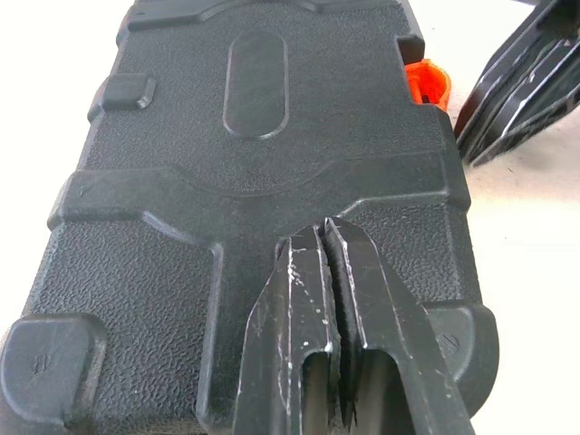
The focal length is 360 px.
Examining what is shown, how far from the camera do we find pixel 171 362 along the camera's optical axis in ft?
0.277

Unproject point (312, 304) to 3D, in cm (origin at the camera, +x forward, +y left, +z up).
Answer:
(6.0, -0.4, -1.4)

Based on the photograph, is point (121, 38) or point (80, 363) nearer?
point (80, 363)

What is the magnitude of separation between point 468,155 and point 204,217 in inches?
4.37

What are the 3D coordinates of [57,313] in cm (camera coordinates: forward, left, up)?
(9.2, 6.0, -2.5)

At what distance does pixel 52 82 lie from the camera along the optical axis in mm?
208

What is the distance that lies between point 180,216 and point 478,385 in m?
0.089

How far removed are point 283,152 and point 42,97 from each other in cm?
17.1

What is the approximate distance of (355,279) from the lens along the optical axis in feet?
0.211

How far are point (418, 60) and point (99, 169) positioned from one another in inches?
5.02

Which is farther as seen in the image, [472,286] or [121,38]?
[121,38]

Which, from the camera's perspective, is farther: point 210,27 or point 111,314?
point 210,27

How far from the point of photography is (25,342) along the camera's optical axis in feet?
0.284

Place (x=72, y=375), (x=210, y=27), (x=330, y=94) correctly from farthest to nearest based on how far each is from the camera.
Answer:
1. (x=210, y=27)
2. (x=330, y=94)
3. (x=72, y=375)

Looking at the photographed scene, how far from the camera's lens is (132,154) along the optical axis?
119mm

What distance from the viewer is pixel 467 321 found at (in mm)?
88

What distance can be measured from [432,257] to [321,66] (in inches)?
3.21

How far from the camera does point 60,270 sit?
3.90 inches

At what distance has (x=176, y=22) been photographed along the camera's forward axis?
153 millimetres

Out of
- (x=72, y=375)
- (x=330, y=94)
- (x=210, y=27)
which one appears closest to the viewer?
(x=72, y=375)

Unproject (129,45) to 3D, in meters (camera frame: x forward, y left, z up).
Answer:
(0.150, 0.068, 0.073)

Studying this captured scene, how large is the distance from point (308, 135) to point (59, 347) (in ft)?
0.298

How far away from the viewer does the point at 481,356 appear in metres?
0.086
